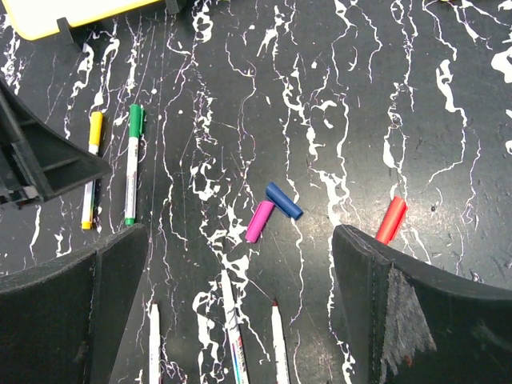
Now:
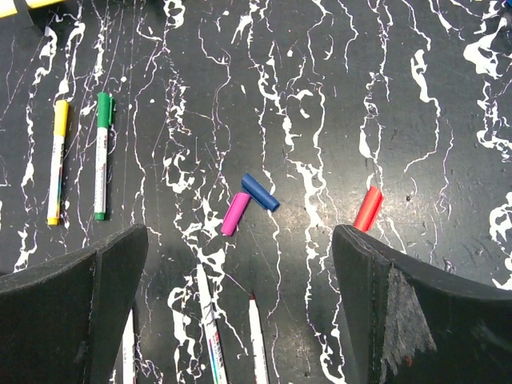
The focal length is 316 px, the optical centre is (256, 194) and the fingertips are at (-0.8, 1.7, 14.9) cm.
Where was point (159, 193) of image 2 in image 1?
[186, 200]
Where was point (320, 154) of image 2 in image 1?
[343, 164]
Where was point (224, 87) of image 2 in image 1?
[249, 98]
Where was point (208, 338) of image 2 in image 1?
[231, 342]
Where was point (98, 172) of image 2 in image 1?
[129, 179]
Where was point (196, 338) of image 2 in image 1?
[219, 342]
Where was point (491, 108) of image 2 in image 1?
out of view
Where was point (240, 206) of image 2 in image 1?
[264, 214]
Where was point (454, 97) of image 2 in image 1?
[482, 106]
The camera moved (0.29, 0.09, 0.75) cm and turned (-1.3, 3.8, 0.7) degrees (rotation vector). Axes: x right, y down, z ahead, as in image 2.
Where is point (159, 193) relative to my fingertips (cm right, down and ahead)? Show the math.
In image 1: (186, 200)
Lens distortion: small
With the camera's turn undone = (186, 200) rotated by (1.3, -3.8, -0.7) degrees = (164, 194)
Disparity in x = 164 - 159 = 5 px, too small to triangulate
Depth by eye ≈ 32.0 cm
Right of the camera = (x - centre x) * depth / focal length = (159 - 256) * 32.0 / 316 = -9.8 cm
Down from the camera = (y - centre y) * depth / focal length = (193 - 194) * 32.0 / 316 = -0.1 cm
From the fingertips = (right, down, depth) - fingertips = (-9.8, -0.1, 32.0) - (-0.8, 1.7, 14.9) = (-9.0, -1.8, 17.1) cm
Would the fingertips close on that exact spot? no
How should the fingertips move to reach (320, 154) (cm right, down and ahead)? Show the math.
In image 1: (343, 164)
Lens distortion: small
With the camera's turn undone = (343, 164) rotated by (1.3, -3.8, -0.7) degrees = (321, 156)
Disparity in y = 156 - 154 = 2 px, too small to triangulate
Depth by eye ≈ 29.4 cm
Right of the camera = (x - centre x) * depth / focal length = (320 - 256) * 29.4 / 316 = 6.0 cm
Down from the camera = (y - centre y) * depth / focal length = (154 - 194) * 29.4 / 316 = -3.7 cm
From the fingertips = (right, down, depth) - fingertips = (6.0, -3.7, 29.4) - (-0.8, 1.7, 14.9) = (6.8, -5.4, 14.5) cm
Would the fingertips close on that exact spot? no
